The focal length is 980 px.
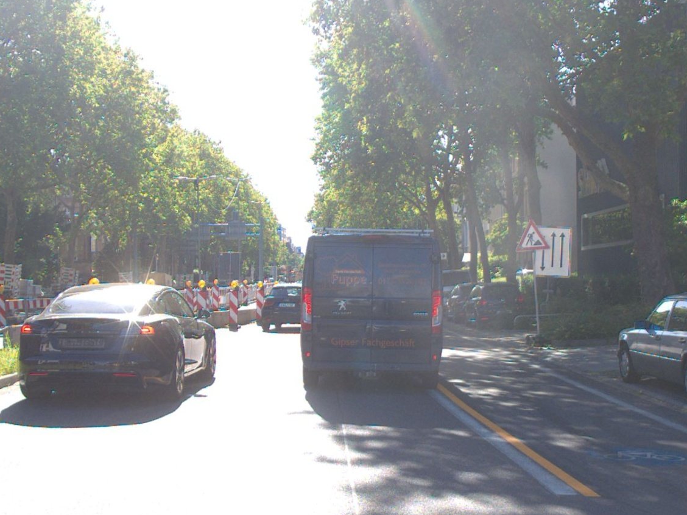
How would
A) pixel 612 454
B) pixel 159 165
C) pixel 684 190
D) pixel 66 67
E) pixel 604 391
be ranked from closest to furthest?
pixel 612 454
pixel 604 391
pixel 684 190
pixel 66 67
pixel 159 165

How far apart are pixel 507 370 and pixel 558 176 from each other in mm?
60770

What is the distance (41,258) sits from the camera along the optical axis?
7847cm

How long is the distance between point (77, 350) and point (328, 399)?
343 centimetres

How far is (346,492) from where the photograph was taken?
23.8ft

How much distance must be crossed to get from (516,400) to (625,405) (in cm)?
143

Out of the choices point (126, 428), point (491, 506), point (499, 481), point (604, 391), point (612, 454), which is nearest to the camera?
point (491, 506)

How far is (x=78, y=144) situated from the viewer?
57948 millimetres

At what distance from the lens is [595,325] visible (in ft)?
75.9

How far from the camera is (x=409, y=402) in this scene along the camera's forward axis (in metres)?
12.8

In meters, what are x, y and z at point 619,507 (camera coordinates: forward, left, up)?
(6.83, -1.93, -1.67)

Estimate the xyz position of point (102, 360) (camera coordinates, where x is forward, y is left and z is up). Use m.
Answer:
(11.40, 2.79, -1.13)

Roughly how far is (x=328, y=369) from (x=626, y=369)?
5500 mm

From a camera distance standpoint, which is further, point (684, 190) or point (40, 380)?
point (684, 190)

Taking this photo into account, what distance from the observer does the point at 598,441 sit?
32.2 ft

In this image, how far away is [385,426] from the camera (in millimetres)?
10615

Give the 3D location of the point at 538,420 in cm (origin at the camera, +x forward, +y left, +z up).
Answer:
(1136, -226, -180)

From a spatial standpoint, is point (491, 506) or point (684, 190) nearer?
point (491, 506)

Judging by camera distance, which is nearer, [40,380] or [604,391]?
[40,380]

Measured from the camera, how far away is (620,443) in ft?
31.8

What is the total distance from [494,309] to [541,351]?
382 inches

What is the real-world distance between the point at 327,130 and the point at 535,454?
58.0 m

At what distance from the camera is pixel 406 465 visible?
27.2 ft
